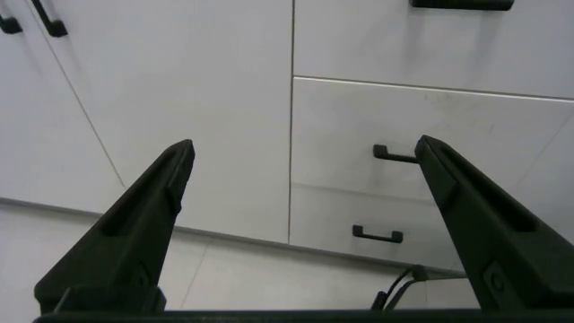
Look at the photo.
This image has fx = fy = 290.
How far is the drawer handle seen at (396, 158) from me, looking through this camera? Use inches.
approximately 17.9 inches
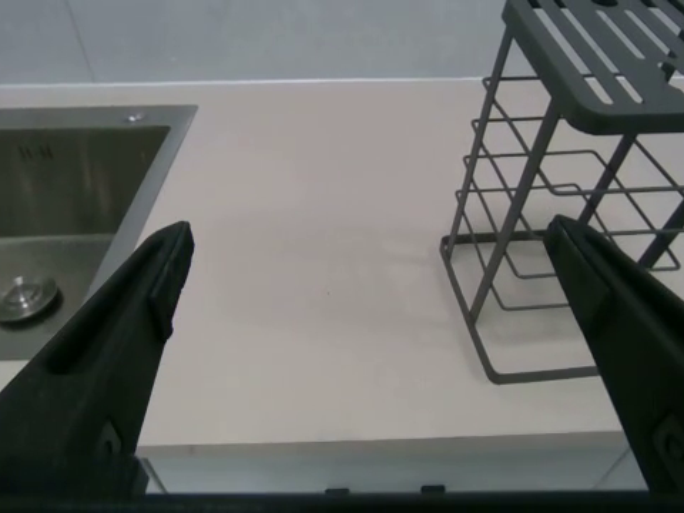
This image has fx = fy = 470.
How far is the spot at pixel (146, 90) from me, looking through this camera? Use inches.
approximately 25.0 inches
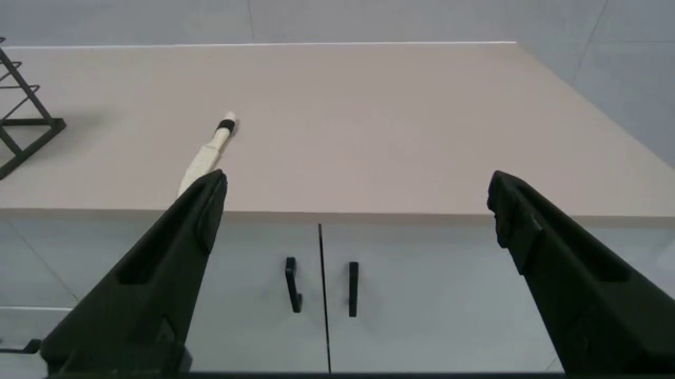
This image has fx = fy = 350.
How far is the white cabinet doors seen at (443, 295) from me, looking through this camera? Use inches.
approximately 17.9 inches
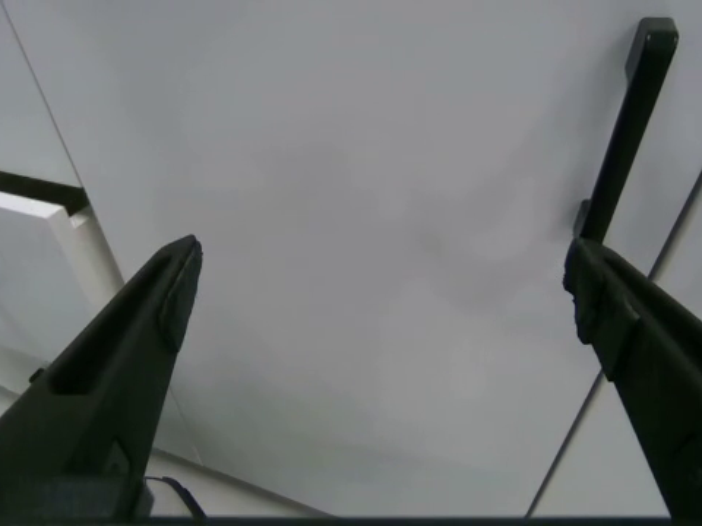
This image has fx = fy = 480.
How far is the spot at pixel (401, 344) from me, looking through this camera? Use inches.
approximately 13.4 inches
